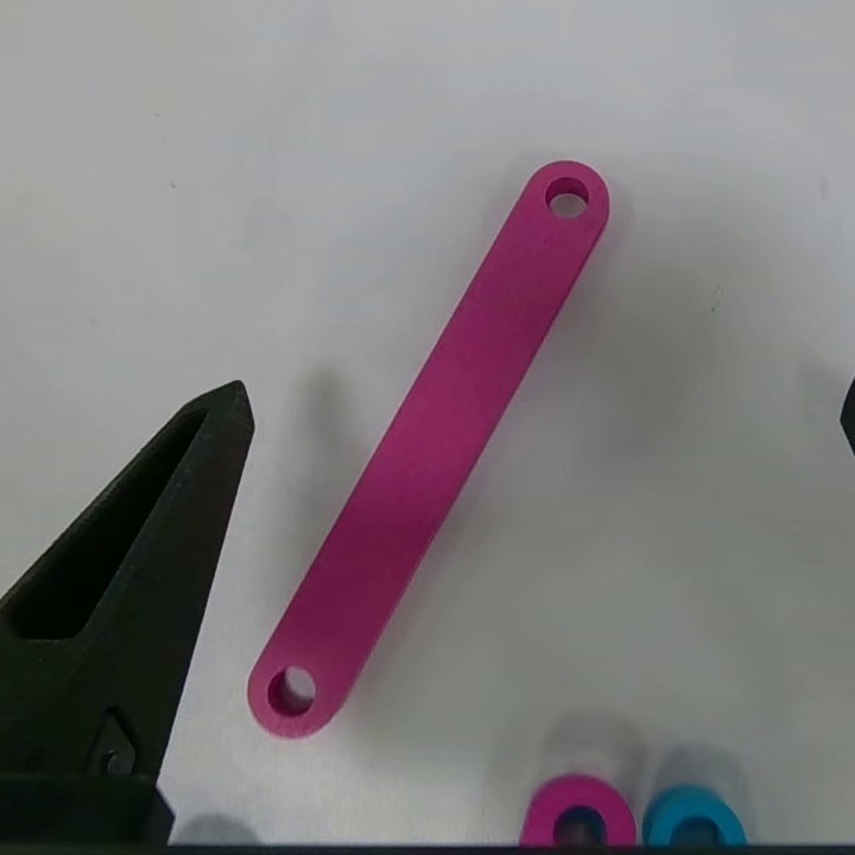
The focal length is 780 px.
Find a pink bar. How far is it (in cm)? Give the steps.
Position in the image: (325, 633)
Edges: (273, 731), (583, 166)
Size in pixels = √((583 − 273)² + (731 − 166)²) = 644 px
Real size ≈ 12.7 cm
Depth = focal length × real size / size in pixels = 780 × 12.7 / 644 = 15.4 cm
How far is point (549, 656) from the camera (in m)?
0.152
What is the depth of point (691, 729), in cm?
14.8
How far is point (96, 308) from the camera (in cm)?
16.8
